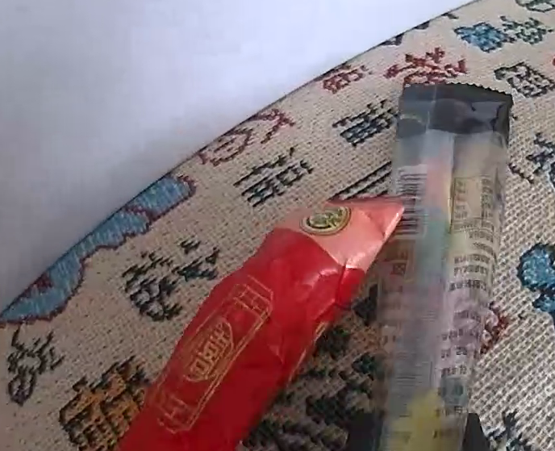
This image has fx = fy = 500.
[request] Which would the camera see as farther away: the spot at (455, 436) or the spot at (531, 329)? Answer in a sentence.
[reply] I think the spot at (531, 329).
[request] Which would the camera see as farther away: the spot at (517, 372) or the spot at (40, 223)? Answer in a sentence.
[reply] I think the spot at (40, 223).
[request] Which would the camera see as farther away: the spot at (297, 99) or the spot at (381, 190)? Answer in a sentence.
[reply] I think the spot at (297, 99).
[request] Say how far the spot at (455, 436) is from the spot at (35, 242). Tell me briefly.
[reply] Estimated: 15.8 cm.
[request] What's the distance from my viewpoint to the spot at (35, 242)? Tell me briefly.
[reply] Roughly 17.5 cm.
[request] what's the real distance the spot at (381, 190) to the spot at (531, 329)
Tell me briefly.
[reply] About 6.9 cm apart.
[request] In three-dimensional space, how far apart are the spot at (297, 99) and the spot at (40, 223)? Tell me briefly.
[reply] Close to 11.4 cm.
